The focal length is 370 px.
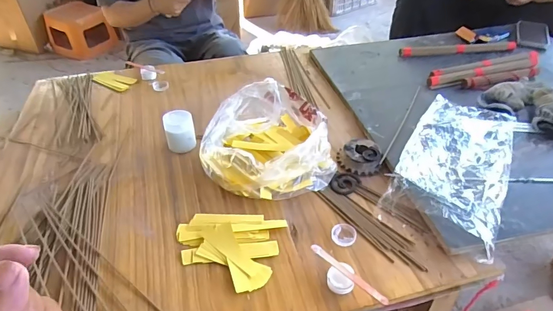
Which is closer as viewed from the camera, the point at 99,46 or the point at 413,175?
the point at 413,175

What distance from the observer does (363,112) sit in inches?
31.24

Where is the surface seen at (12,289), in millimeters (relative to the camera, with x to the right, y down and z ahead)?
(-128, 65, 180)

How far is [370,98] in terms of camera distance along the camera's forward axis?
84.0 cm

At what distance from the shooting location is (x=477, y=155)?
0.654 m

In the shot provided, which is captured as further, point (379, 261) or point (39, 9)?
point (39, 9)

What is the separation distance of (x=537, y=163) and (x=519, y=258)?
0.506m

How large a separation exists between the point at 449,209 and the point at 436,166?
0.276ft

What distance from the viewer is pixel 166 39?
1.224m

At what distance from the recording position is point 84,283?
1.657 feet

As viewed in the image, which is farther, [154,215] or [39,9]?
[39,9]

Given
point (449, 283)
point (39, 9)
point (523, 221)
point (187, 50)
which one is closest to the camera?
point (449, 283)

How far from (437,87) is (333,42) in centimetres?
47.4

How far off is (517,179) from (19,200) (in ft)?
2.716

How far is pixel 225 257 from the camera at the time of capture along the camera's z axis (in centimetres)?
53.5

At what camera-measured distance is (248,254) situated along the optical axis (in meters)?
0.538

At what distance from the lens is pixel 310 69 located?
0.957 m

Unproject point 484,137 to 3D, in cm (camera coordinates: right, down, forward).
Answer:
(38.4, -3.3, 68.2)

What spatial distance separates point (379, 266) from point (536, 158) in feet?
1.255

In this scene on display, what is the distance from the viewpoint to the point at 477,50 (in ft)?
3.312

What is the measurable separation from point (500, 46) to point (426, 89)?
0.338m

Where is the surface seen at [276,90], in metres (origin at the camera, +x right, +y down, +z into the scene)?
(0.001, -0.121, 0.687)

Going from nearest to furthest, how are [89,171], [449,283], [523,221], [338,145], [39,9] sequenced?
[449,283] < [523,221] < [89,171] < [338,145] < [39,9]
